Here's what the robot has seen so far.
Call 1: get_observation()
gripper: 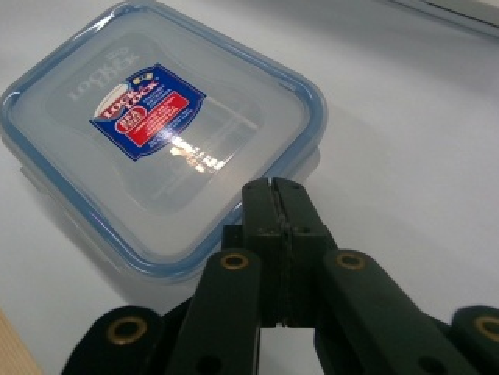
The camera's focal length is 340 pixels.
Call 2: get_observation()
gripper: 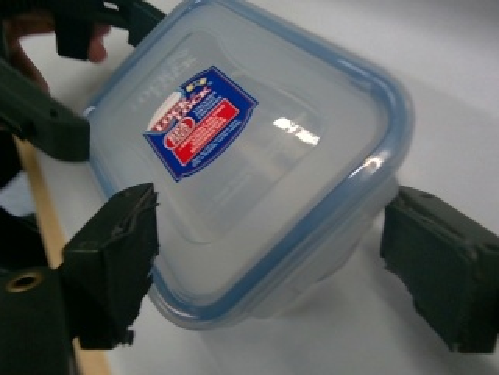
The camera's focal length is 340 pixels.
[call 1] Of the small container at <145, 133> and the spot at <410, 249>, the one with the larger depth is the small container at <145, 133>.
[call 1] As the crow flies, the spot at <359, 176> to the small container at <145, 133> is 108 mm.
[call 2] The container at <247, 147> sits 104 mm from the camera.
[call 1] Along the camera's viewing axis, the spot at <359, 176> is 164 mm out.
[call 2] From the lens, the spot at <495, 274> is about 65 mm away.
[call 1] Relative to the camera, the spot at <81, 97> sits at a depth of 186 mm.
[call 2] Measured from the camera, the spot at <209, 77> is 122 mm away.
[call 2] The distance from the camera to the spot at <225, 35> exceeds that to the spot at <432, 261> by 54 mm.
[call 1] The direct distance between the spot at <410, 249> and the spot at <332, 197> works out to 40 mm.
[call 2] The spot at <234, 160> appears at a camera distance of 104 mm.
